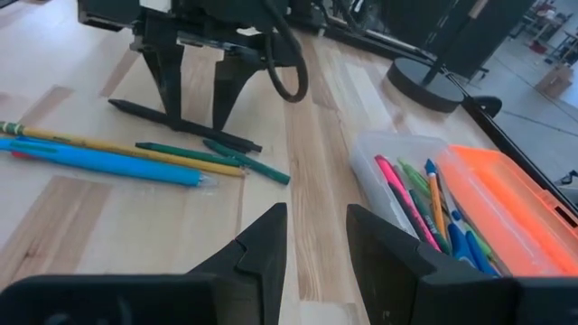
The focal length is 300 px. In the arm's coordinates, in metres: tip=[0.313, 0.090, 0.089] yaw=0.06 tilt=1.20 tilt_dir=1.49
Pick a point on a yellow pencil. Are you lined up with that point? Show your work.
Yellow pencil: at (14, 129)
Spot straight below the gripper: (244, 318)
Offset right in the image ≈ -0.185 m
Offset up in the image ≈ 0.103 m
Image right, in the arm's axes = (cos(yaw), sin(yaw)) = (cos(0.06), sin(0.06)) = (0.998, 0.060)
Image up, in the arm's axes = (-sin(yaw), cos(yaw)) = (-0.060, 0.998)
Move = offset right × image right + offset up × image up = -0.185 × (0.998, 0.060) + 0.103 × (-0.060, 0.998) = (-0.191, 0.092) m
Target = tip + move = (0.313, 0.090) + (-0.191, 0.092) = (0.122, 0.182) m
Distance to move = √((-0.191)² + 0.092²) = 0.212 m
Lined up (within 0.02 m)? 0.212 ≥ 0.02, so no
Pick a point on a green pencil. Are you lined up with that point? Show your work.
Green pencil: at (264, 170)
Spot straight below the gripper: (244, 318)
Offset right in the image ≈ 0.002 m
Offset up in the image ≈ 0.128 m
Image right, in the arm's axes = (cos(yaw), sin(yaw)) = (cos(0.06), sin(0.06)) = (0.998, 0.060)
Image up, in the arm's axes = (-sin(yaw), cos(yaw)) = (-0.060, 0.998)
Move = offset right × image right + offset up × image up = 0.002 × (0.998, 0.060) + 0.128 × (-0.060, 0.998) = (-0.006, 0.128) m
Target = tip + move = (0.313, 0.090) + (-0.006, 0.128) = (0.307, 0.218) m
Distance to move = √((-0.006)² + 0.128²) = 0.128 m
Lined up (within 0.02 m)? 0.128 ≥ 0.02, so no
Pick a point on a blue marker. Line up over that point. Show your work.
Blue marker: at (97, 161)
Spot straight below the gripper: (244, 318)
Offset right in the image ≈ -0.123 m
Offset up in the image ≈ 0.089 m
Image right, in the arm's axes = (cos(yaw), sin(yaw)) = (cos(0.06), sin(0.06)) = (0.998, 0.060)
Image up, in the arm's axes = (-sin(yaw), cos(yaw)) = (-0.060, 0.998)
Move = offset right × image right + offset up × image up = -0.123 × (0.998, 0.060) + 0.089 × (-0.060, 0.998) = (-0.128, 0.081) m
Target = tip + move = (0.313, 0.090) + (-0.128, 0.081) = (0.185, 0.171) m
Distance to move = √((-0.128)² + 0.081²) = 0.151 m
Lined up to begin with (within 0.02 m)? 0.151 ≥ 0.02, so no
